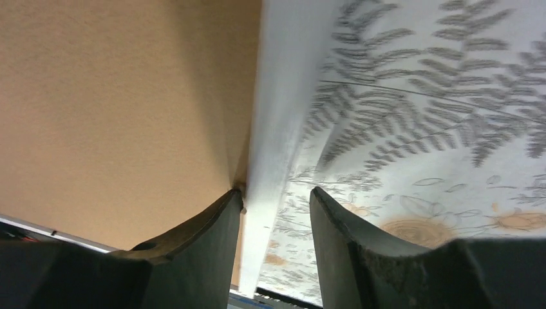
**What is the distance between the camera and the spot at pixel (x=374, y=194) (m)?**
0.155

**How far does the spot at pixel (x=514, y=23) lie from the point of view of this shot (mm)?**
78

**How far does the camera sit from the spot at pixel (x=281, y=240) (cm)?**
23.4

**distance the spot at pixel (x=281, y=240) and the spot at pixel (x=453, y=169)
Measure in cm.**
14.7

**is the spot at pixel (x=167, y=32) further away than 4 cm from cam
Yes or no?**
Yes

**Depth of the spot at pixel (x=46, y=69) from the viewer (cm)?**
11.8

